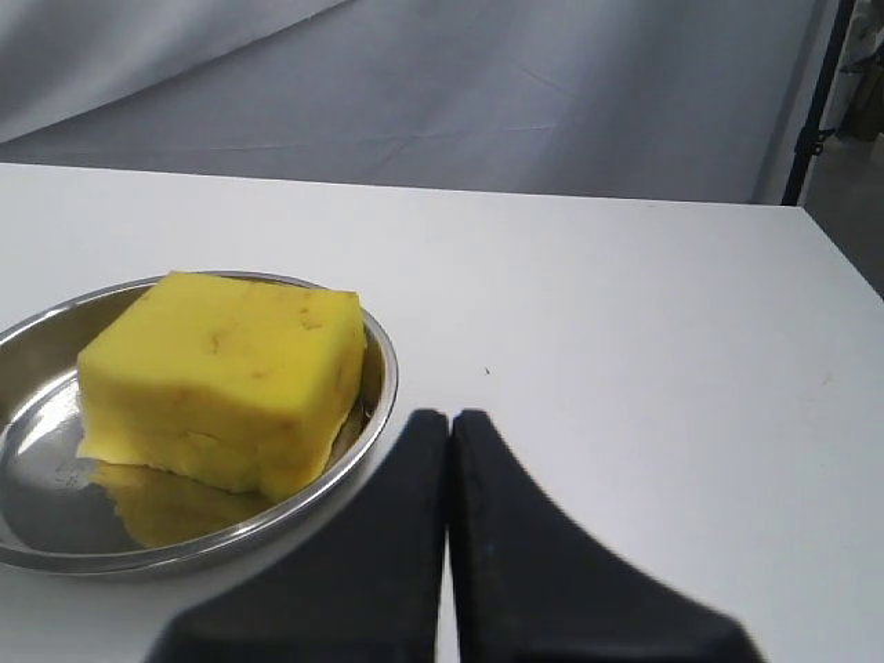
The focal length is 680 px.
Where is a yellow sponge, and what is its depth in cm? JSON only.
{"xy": [223, 383], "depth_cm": 32.5}
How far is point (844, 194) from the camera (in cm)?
251.2
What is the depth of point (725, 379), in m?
0.44
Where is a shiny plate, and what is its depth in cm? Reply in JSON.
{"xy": [75, 514], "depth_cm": 33.8}
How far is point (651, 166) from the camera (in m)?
1.19
